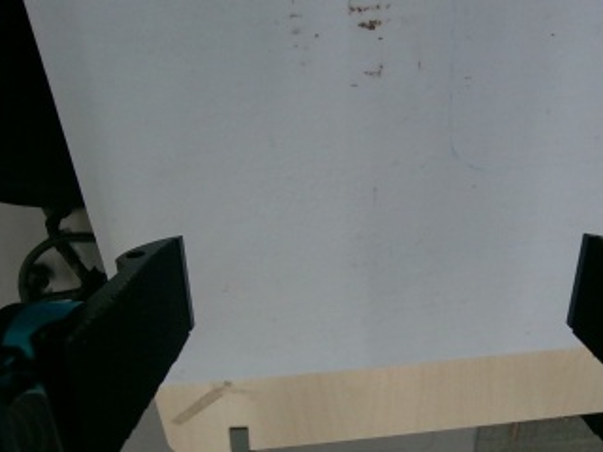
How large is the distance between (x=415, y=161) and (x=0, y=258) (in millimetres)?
1147

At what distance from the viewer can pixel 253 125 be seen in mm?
325

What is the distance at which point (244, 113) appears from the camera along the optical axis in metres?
0.32

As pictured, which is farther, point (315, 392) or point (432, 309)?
point (315, 392)

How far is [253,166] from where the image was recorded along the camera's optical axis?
1.109 feet

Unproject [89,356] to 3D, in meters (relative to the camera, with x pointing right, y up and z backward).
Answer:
(-0.032, -0.020, -0.064)

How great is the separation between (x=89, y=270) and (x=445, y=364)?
34.54 inches

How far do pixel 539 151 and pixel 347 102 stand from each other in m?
0.17

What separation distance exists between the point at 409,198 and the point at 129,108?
9.26 inches

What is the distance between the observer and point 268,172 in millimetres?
340

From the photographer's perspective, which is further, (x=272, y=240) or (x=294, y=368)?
(x=294, y=368)

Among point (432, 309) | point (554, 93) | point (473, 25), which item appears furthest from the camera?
point (432, 309)

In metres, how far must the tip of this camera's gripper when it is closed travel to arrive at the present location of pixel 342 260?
0.26

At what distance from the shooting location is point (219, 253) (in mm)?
367

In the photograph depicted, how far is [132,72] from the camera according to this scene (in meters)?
0.31

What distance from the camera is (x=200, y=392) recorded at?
0.45 m

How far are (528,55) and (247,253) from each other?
279mm

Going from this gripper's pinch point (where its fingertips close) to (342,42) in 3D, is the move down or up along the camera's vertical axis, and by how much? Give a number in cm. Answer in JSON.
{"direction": "up", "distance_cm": 14.2}

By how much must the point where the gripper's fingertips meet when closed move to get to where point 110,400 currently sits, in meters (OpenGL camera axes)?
(-0.049, -0.022, 0.042)

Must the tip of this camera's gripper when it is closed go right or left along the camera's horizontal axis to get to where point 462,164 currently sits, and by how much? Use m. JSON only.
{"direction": "right", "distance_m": 0.118}

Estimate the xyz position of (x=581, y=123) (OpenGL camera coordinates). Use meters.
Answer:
(0.234, 0.086, -0.322)

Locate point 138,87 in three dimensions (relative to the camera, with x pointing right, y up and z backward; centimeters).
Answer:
(-12.1, 10.4, -31.6)

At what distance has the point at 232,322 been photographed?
15.56 inches

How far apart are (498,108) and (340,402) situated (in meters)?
0.34

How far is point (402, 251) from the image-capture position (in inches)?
14.41

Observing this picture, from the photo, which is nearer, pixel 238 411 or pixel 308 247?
pixel 308 247

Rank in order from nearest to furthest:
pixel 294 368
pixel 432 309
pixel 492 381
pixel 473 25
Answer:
pixel 473 25 → pixel 432 309 → pixel 294 368 → pixel 492 381
